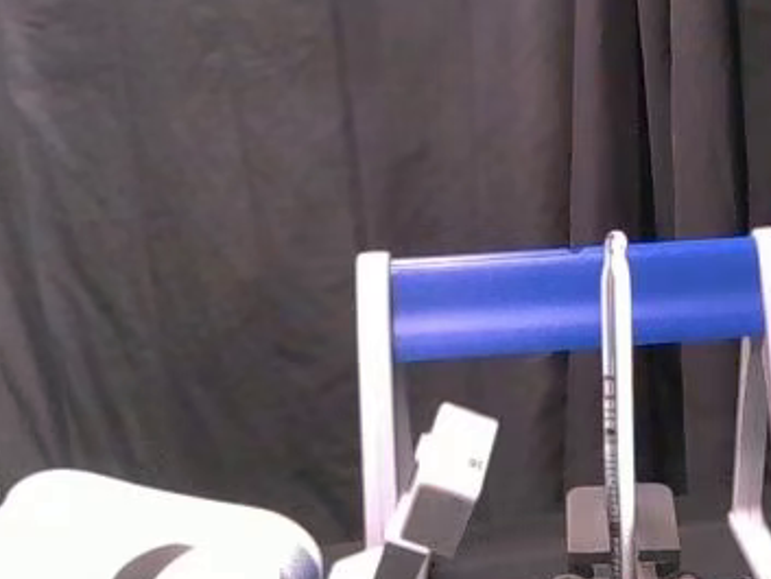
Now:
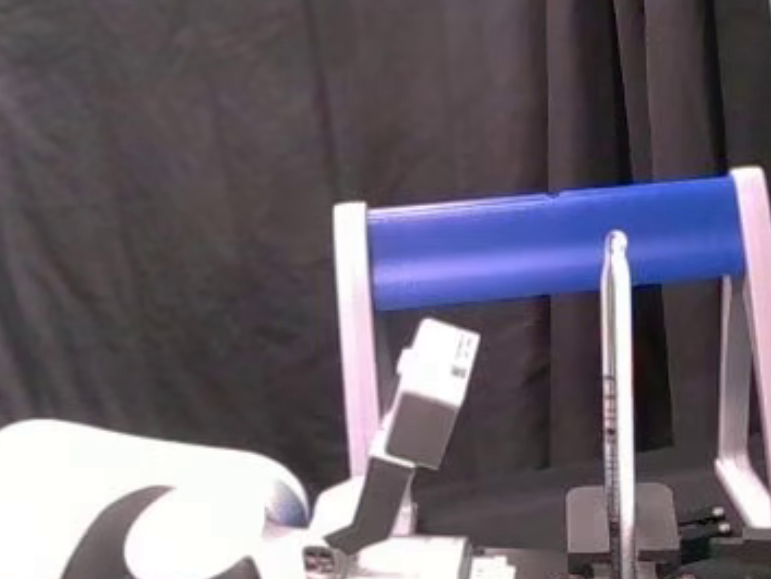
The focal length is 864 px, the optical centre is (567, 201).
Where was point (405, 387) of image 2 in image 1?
[422, 478]
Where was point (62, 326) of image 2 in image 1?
[85, 339]
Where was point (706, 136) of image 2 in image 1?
[730, 181]
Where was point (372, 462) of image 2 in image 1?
[387, 544]
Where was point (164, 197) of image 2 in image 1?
[190, 216]
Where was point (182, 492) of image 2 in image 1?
[200, 553]
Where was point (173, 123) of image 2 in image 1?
[201, 143]
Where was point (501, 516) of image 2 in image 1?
[513, 564]
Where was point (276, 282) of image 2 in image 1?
[296, 304]
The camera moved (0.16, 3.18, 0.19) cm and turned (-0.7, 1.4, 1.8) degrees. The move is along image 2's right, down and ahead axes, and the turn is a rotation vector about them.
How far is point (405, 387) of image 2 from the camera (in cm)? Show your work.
In image 1: (422, 478)
Lens distortion: small
With the camera's turn undone = (422, 478) rotated by (0.7, -1.4, -1.8) degrees = (409, 472)
Parallax in y = 472 - 387 = 85 px
Pixels from centre = 472 - 201 = 271 px
Depth = (focal length × move down - pixels from centre × move ahead) / parallax = (864 × 3.18 - 271 × 0.19) / 85 = (2747.52 - 51.49) / 85 = 2696.03 / 85 = 31.7 cm
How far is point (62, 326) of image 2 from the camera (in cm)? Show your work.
In image 1: (85, 339)
Lens distortion: small
With the camera's turn undone = (85, 339) rotated by (0.7, -1.4, -1.8) degrees = (62, 346)
Parallax in y = 346 - 326 = 20 px
Pixels from centre = 346 - 201 = 145 px
Depth = (focal length × move down - pixels from centre × move ahead) / parallax = (864 × 3.18 - 145 × 0.19) / 20 = (2747.52 - 27.55) / 20 = 2719.97 / 20 = 136.0 cm
